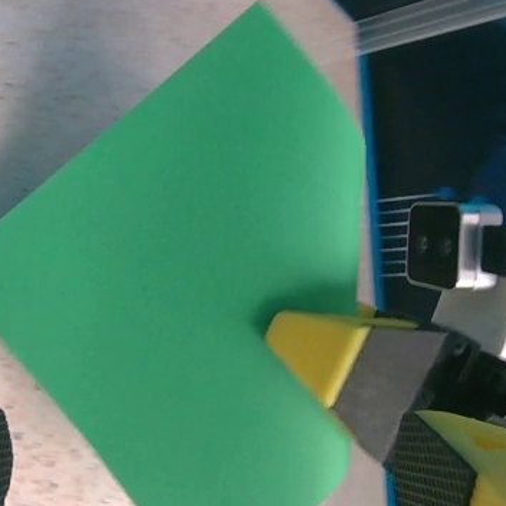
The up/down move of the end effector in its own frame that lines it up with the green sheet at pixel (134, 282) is 62 millimetres down.
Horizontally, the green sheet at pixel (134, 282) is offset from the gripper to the left.
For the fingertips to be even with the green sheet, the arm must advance 145 millimetres.
